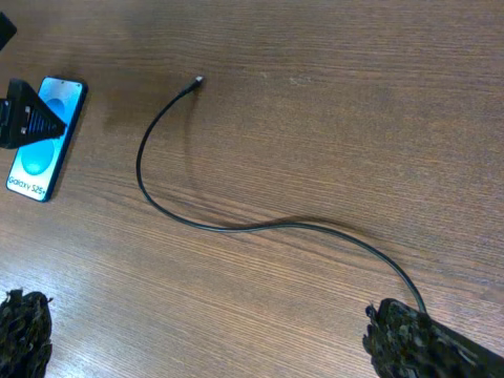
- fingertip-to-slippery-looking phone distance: 41 cm
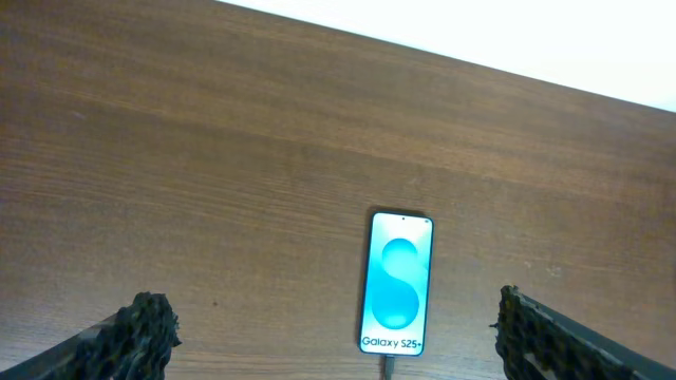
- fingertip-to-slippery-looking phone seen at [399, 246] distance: 32 cm
